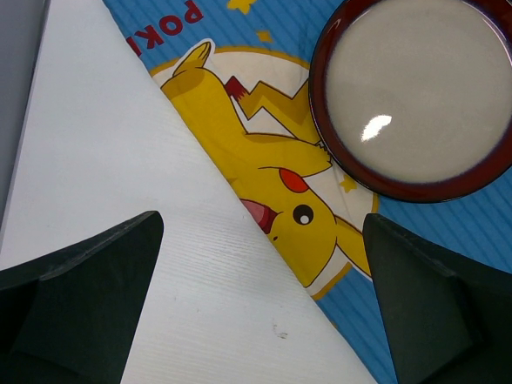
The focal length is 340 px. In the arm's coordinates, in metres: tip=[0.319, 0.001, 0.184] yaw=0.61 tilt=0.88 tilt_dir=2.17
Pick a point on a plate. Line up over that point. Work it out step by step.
Plate: at (427, 79)
Spot straight below the gripper: (267, 199)
Gap right in the image ≈ 0.143 m
Gap up in the image ≈ 0.107 m
Image right, in the arm's axes = (cos(yaw), sin(yaw)) = (cos(0.61), sin(0.61)) = (0.820, 0.573)
Image up, in the arm's axes = (-sin(yaw), cos(yaw)) = (-0.573, 0.820)
Move = gap right × image right + gap up × image up = 0.143 × (0.820, 0.573) + 0.107 × (-0.573, 0.820) = (0.056, 0.170) m
New position = tip + move = (0.319, 0.001) + (0.056, 0.170) = (0.375, 0.171) m
Length of the move = √(0.056² + 0.170²) = 0.179 m
Lined up before the move (within 0.02 m)? 0.179 ≥ 0.02, so no
